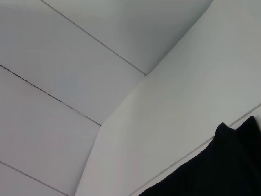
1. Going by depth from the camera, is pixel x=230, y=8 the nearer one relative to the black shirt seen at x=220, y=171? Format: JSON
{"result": false}
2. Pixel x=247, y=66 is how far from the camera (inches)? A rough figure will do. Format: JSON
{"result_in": 18}
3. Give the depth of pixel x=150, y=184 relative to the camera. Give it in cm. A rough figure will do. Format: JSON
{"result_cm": 52}
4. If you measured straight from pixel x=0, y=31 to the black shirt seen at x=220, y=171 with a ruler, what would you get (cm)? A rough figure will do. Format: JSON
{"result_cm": 96}
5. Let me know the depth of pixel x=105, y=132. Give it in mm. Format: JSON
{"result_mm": 1116}
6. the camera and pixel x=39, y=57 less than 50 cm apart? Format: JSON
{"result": false}
